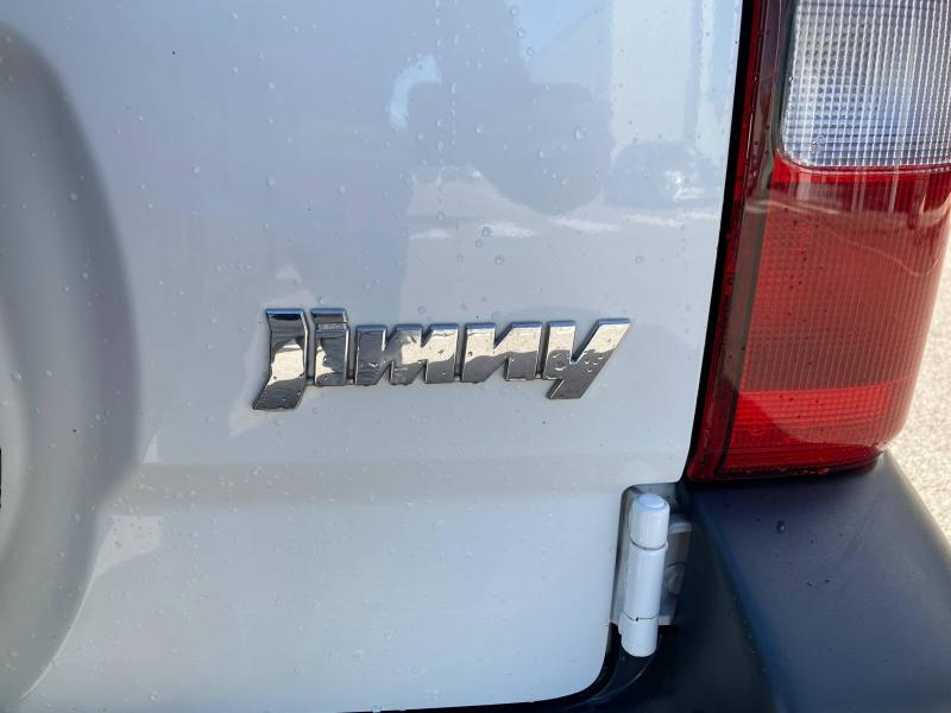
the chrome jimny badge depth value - 0.613 m
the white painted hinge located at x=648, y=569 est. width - 0.029 m
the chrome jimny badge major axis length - 0.138 m
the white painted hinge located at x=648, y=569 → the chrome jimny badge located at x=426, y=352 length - 0.143 m
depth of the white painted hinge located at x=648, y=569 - 0.663 m
